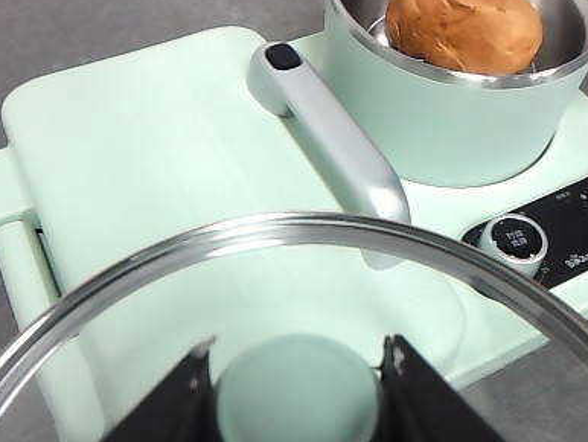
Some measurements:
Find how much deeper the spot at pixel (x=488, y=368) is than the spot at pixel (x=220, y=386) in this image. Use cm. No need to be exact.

23

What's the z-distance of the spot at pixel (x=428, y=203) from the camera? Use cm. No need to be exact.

40

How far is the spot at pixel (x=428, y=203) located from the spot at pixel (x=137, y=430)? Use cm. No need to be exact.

32

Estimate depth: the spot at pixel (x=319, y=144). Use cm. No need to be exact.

35

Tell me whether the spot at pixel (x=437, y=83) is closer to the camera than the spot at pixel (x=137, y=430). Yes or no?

no

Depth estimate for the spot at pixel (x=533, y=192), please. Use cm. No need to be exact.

40

